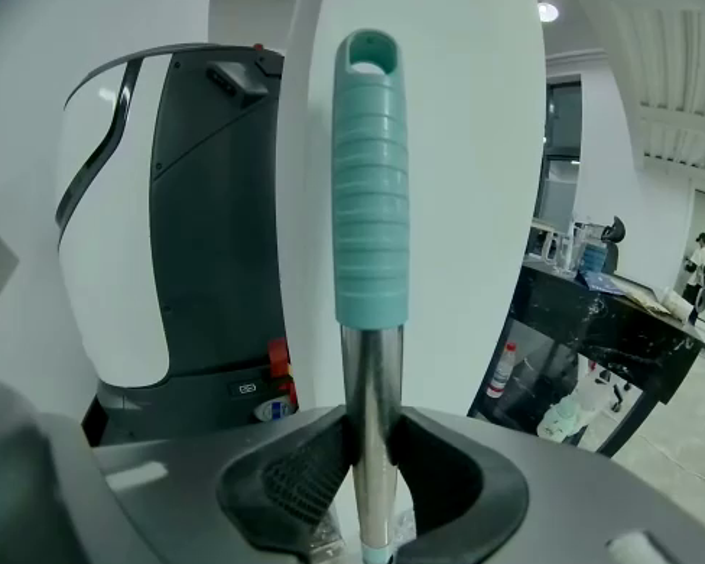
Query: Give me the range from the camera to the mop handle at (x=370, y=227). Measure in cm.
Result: 6.6 cm.
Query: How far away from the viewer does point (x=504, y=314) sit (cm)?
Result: 19.7 cm.
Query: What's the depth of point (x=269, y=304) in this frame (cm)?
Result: 53.6 cm.
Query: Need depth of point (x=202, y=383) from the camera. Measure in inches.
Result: 19.1 in.
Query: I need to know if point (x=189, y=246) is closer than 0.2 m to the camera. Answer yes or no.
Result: No.
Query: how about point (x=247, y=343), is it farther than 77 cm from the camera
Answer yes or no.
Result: No.
